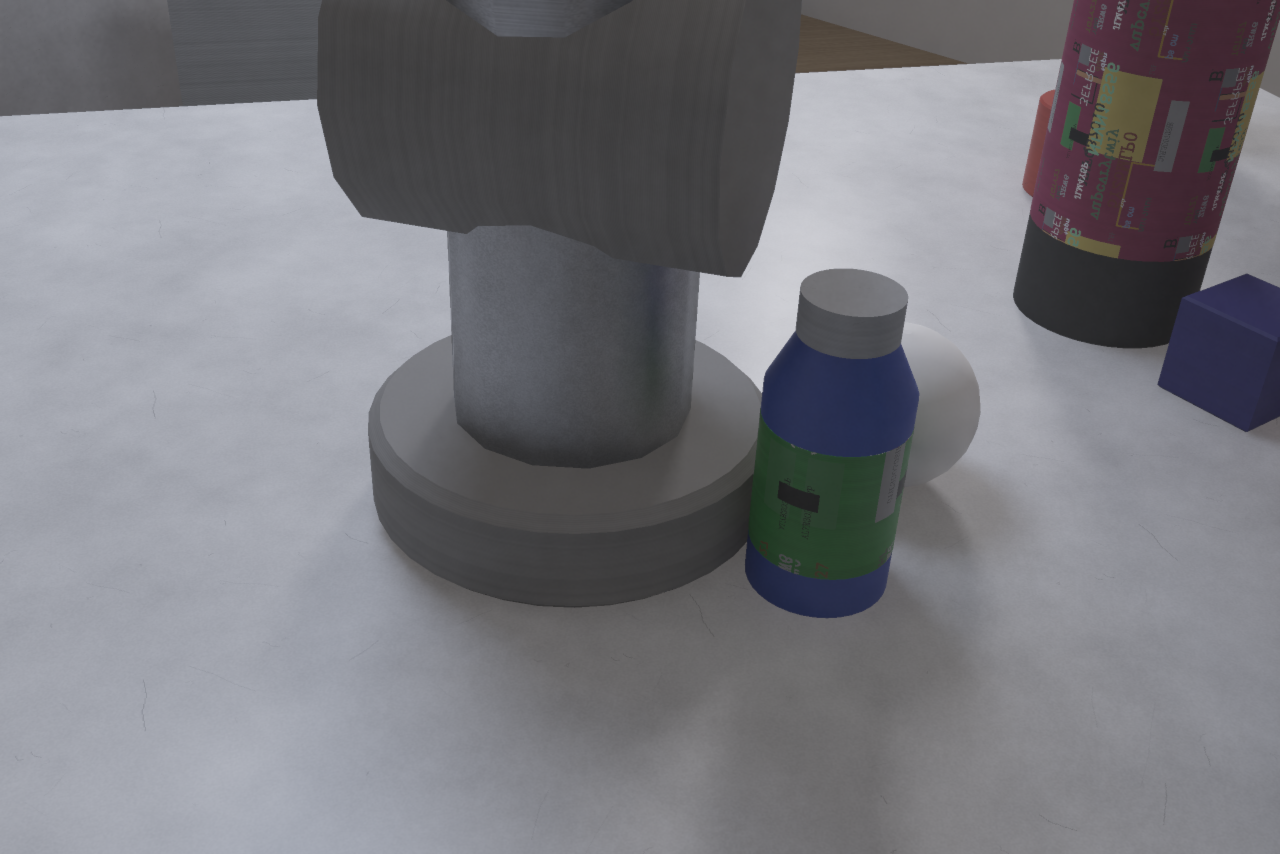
how wide would u say the bottle at (833, 448) is
Probably around 4.4 centimeters.

Can you see whether the bottle at (833, 448) or the cube at (1228, 352) is farther from the camera?
It's the cube.

Before I go further, how long is the bottle at (833, 448)?
It comes to about 10.6 centimeters.

